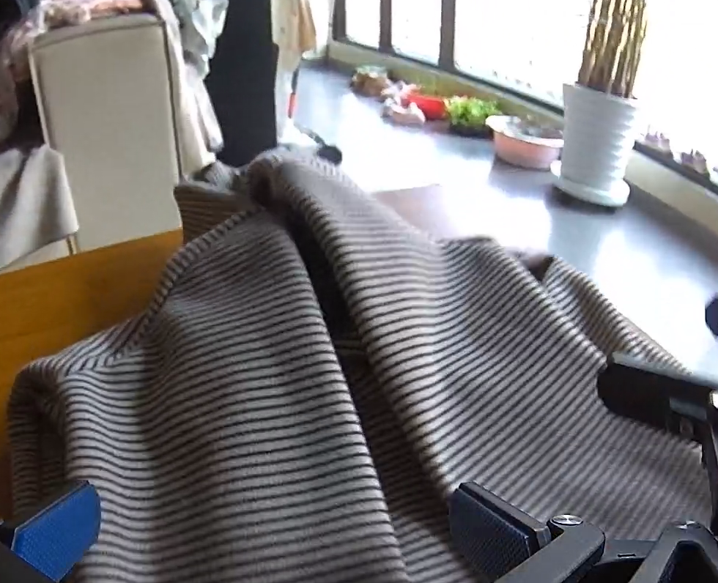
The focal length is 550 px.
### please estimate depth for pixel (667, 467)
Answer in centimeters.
19.2 cm

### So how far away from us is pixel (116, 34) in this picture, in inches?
30.2 in

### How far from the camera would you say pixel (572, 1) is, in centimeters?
201.9 cm

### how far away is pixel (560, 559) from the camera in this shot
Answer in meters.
0.082 m

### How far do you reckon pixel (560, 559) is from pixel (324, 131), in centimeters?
242.6 cm

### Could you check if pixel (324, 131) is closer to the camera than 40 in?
no

